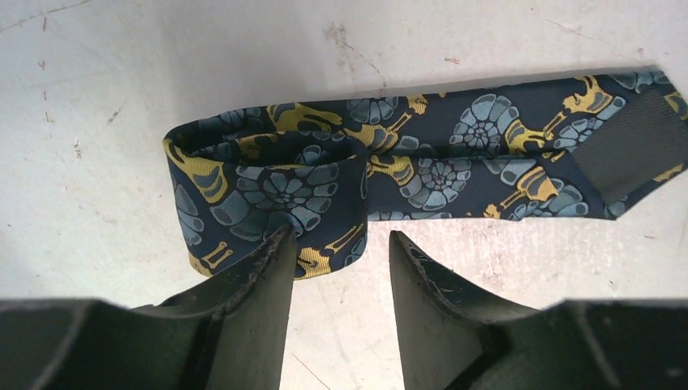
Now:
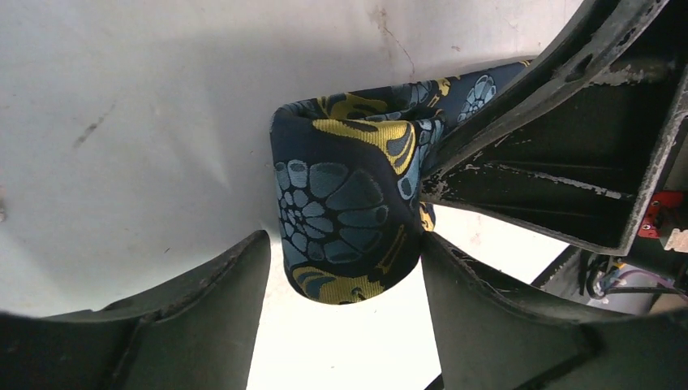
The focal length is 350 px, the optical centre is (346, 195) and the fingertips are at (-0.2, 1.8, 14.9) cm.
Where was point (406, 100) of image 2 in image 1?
[363, 115]
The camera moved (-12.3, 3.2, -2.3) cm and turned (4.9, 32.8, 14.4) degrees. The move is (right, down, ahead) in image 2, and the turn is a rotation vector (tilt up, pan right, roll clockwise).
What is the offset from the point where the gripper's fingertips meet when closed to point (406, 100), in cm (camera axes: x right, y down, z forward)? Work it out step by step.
In image 1: (363, 115)
Lens distortion: small
Corrected for the turn = (363, 115) rotated by (-4.9, -32.8, -14.4) degrees = (126, 162)
Shift in x = 126 - 406 = -280 px
Pixels from centre = 126 - 346 = -220 px
Depth = (focal length * move right - pixels from centre * move ahead) / shift = (350 * (-12.3) - (-220) * (-2.3)) / (-280) = (-4305 - 506) / (-280) = -4811 / (-280) = 17.2 cm
Right of the camera = (x - centre x) * depth / focal length = (406 - 346) * 17.2 / 350 = 2.9 cm
Down from the camera = (y - centre y) * depth / focal length = (100 - 195) * 17.2 / 350 = -4.7 cm
Offset = (right, down, depth) - fingertips = (2.9, -4.7, 17.2) - (-0.2, 1.8, 14.9) = (3.1, -6.5, 2.3) cm
Between the fingers? no
